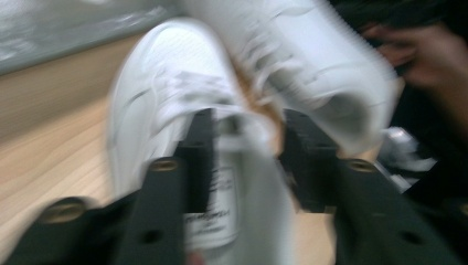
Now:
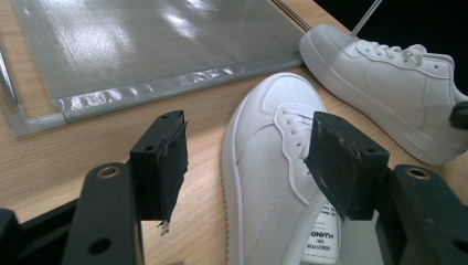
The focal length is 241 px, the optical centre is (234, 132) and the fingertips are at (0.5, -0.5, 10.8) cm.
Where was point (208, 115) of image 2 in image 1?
[83, 87]
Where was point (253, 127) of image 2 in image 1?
[126, 97]
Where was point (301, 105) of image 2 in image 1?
[185, 62]
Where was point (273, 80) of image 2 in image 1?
[155, 33]
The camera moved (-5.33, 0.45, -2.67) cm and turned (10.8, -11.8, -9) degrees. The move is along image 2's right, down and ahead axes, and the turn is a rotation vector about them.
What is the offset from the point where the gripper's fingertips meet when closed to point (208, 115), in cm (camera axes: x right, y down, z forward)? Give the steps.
Match in image 1: (83, 87)
Lens distortion: small
Corrected for the turn = (83, 87) rotated by (-10.8, 11.8, 9) degrees = (152, 118)
Parallax in x = 152 - 208 = -56 px
Pixels from centre = 152 - 234 = -82 px
Depth = (focal length * move right - pixels from centre * move ahead) / parallax = (241 * (-5.33) - (-82) * (-2.67)) / (-56) = (-1284.53 - 218.94) / (-56) = -1503.47 / (-56) = 26.8 cm
Right of the camera = (x - centre x) * depth / focal length = (208 - 234) * 26.8 / 241 = -2.9 cm
Down from the camera = (y - centre y) * depth / focal length = (115 - 132) * 26.8 / 241 = -1.9 cm
From the fingertips = (right, down, depth) - fingertips = (-2.9, -1.9, 26.8) - (0.5, -0.5, 10.8) = (-3.4, -1.4, 16.0) cm
If I closed now, would that point be between the fingertips? no
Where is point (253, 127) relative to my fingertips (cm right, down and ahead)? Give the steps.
Match in image 1: (126, 97)
Lens distortion: small
Corrected for the turn = (126, 97) rotated by (-10.8, 11.8, 9) degrees = (185, 132)
Parallax in x = 185 - 253 = -68 px
Pixels from centre = 185 - 234 = -49 px
Depth = (focal length * move right - pixels from centre * move ahead) / parallax = (241 * (-5.33) - (-49) * (-2.67)) / (-68) = (-1284.53 - 130.83) / (-68) = -1415.36 / (-68) = 20.8 cm
Right of the camera = (x - centre x) * depth / focal length = (253 - 234) * 20.8 / 241 = 1.6 cm
Down from the camera = (y - centre y) * depth / focal length = (127 - 132) * 20.8 / 241 = -0.4 cm
From the fingertips = (right, down, depth) - fingertips = (1.6, -0.4, 20.8) - (0.5, -0.5, 10.8) = (1.1, 0.1, 10.0) cm
If I closed now, would that point be between the fingertips? no
